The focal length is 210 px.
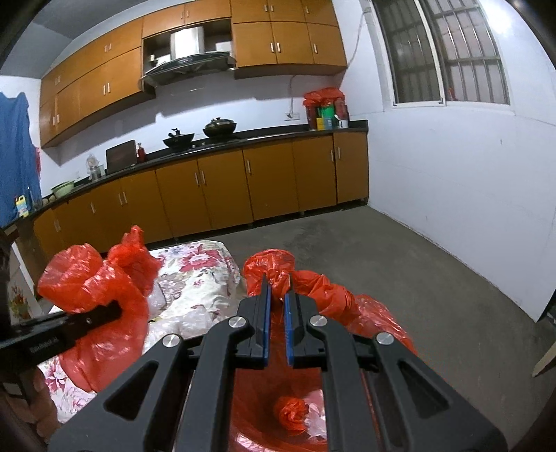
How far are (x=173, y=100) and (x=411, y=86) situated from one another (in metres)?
2.282

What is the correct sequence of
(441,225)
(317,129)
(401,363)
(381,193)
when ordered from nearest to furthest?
(401,363)
(441,225)
(381,193)
(317,129)

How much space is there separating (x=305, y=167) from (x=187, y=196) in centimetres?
103.1

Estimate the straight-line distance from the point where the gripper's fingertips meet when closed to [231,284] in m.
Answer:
0.409

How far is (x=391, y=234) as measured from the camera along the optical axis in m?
1.487

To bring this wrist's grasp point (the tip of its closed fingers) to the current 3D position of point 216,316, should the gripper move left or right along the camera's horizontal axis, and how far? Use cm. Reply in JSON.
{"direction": "left", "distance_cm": 11.3}

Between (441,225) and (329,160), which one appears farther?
(329,160)

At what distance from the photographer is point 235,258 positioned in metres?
1.474

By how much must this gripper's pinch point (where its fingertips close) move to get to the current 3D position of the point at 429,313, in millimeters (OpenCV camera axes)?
(707, 374, 626)

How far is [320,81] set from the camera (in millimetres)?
2008

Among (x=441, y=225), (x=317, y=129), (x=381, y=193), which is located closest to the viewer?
(x=441, y=225)

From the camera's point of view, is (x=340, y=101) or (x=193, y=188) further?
(x=340, y=101)

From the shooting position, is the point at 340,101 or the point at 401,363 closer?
the point at 401,363

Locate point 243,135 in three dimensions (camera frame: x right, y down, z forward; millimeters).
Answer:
(-354, -939, 2068)

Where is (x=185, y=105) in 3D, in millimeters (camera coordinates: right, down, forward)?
(-961, -1249, 1834)

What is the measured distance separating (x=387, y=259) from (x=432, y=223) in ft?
1.575

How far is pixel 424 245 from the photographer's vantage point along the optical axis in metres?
1.261

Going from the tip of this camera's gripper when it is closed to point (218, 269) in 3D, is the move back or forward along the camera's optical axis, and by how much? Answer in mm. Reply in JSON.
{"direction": "forward", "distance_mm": 367}

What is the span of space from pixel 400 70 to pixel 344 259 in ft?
5.549

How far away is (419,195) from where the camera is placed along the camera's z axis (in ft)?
4.381

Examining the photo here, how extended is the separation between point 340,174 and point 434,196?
2.955ft

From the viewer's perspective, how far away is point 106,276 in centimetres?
11.9

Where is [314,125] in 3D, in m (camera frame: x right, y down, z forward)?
(0.386, -1.060, 2.080)

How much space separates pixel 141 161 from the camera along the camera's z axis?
1869mm

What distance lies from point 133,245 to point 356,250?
54.46 inches

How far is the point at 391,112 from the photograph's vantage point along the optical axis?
1376mm

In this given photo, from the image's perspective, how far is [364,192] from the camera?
2.007 m
